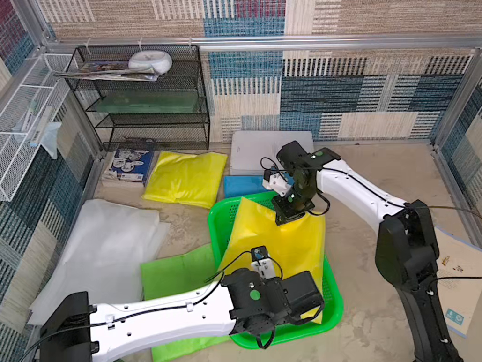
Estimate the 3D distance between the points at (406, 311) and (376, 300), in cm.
25.0
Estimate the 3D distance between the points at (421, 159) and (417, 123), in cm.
12.5
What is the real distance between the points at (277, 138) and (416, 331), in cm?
72.8
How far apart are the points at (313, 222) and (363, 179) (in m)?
0.264
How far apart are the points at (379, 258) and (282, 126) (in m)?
0.697
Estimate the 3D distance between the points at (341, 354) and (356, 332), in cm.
6.4
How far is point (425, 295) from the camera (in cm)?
61.2
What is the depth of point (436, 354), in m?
0.638
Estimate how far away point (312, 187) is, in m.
0.727
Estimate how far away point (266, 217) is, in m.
0.949
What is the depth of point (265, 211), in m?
0.953
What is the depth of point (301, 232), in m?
0.916
